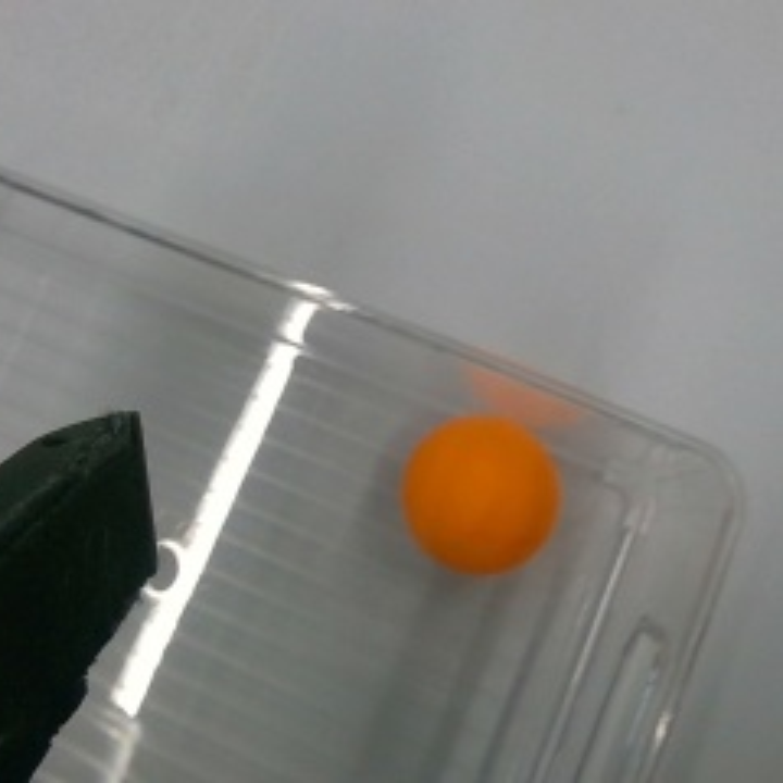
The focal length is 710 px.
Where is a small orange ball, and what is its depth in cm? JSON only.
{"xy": [477, 497], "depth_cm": 16.9}
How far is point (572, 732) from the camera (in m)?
0.20
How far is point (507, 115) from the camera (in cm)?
22.6
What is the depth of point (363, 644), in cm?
20.5
